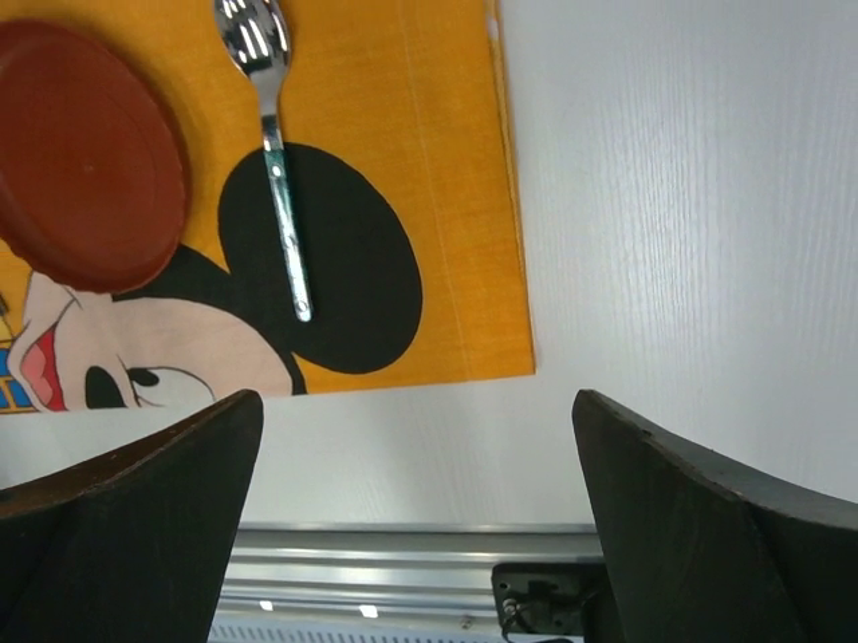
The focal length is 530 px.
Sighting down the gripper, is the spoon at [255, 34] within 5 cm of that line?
No.
